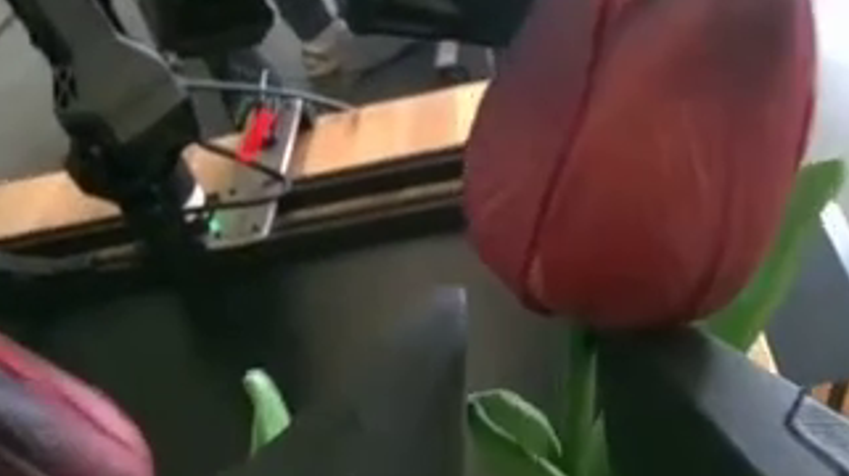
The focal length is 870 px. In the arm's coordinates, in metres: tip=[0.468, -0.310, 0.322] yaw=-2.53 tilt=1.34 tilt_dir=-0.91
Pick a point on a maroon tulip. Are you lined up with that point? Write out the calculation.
Maroon tulip: pixel (646, 115)
Spot straight below the gripper: (551, 333)
Offset right in the picture ~ 0.014 m
Offset up in the picture ~ -0.003 m
Picture right, in the arm's axes = (cos(yaw), sin(yaw)) = (cos(-2.53), sin(-2.53)) = (-0.819, -0.574)
Picture up, in the arm's axes = (-sin(yaw), cos(yaw)) = (0.574, -0.819)
Move = offset right * picture right + offset up * picture up = 0.014 * (-0.819, -0.574) + (-0.003) * (0.574, -0.819) = (-0.013, -0.006) m
Goal = tip + move = (0.468, -0.310) + (-0.013, -0.006) = (0.455, -0.316) m
Length of the move = sqrt((-0.013)**2 + (-0.006)**2) = 0.014 m
Lined up (within 0.02 m)? 0.014 < 0.02, so yes
